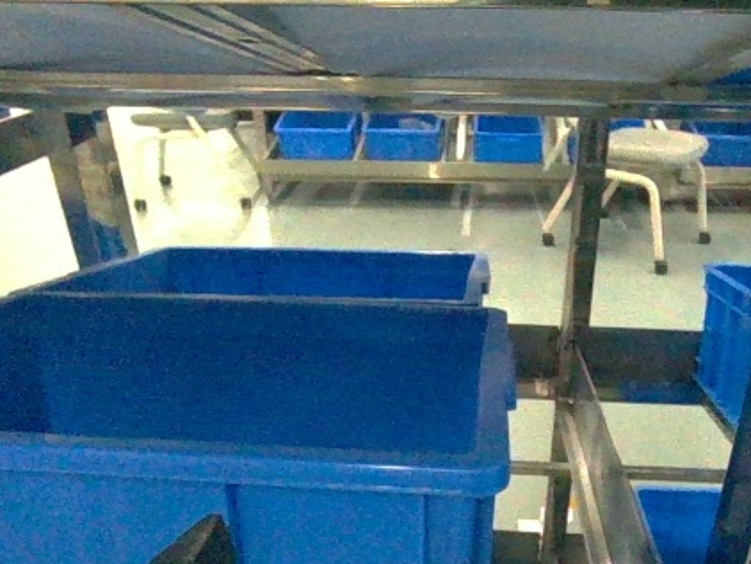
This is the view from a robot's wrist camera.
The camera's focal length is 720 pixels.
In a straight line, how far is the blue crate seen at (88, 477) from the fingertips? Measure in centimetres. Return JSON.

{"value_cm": 32.9}

